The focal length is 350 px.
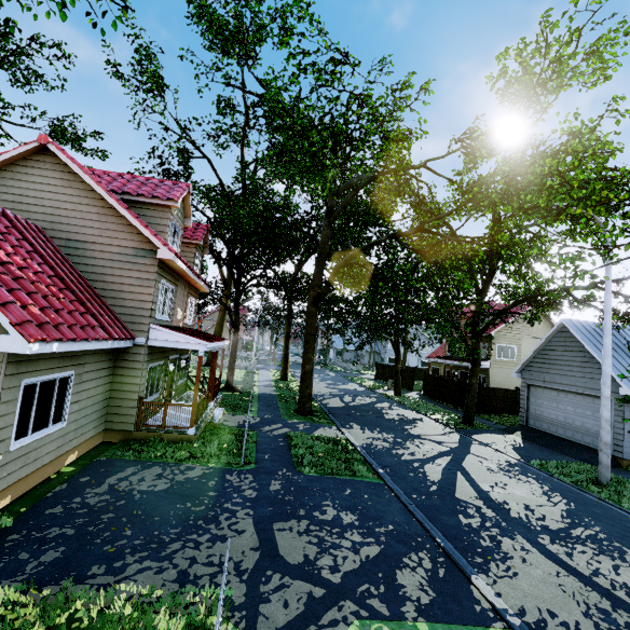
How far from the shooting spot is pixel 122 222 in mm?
11468

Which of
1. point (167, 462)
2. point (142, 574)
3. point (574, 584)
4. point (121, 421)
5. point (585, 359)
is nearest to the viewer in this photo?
point (142, 574)

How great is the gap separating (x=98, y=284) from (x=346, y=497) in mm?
10122

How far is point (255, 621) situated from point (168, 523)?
285cm

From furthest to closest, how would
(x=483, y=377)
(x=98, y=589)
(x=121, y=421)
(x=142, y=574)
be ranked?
1. (x=483, y=377)
2. (x=121, y=421)
3. (x=142, y=574)
4. (x=98, y=589)

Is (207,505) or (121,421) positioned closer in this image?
(207,505)

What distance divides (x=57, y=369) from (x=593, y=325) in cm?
2335

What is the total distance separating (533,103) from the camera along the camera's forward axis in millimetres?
13193

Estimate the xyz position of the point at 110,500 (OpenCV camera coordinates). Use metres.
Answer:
(-4.41, 3.98, 7.38)

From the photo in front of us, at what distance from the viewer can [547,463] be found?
48.9ft

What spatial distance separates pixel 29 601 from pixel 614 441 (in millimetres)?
20329

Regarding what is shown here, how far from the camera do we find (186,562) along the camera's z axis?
579cm

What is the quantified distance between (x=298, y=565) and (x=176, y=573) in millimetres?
2043

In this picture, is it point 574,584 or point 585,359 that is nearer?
point 574,584

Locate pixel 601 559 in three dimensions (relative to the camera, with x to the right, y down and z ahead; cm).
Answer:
(625, 535, 782)

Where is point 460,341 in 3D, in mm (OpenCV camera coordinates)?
(6909, 1257, 16729)

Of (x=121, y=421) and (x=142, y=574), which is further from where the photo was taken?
(x=121, y=421)

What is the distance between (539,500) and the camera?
35.6 ft

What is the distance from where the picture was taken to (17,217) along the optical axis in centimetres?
984

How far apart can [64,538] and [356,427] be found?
13.6 m

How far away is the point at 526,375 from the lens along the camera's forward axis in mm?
20936

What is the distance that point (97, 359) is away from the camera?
9.92 meters

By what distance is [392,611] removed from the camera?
17.7 feet
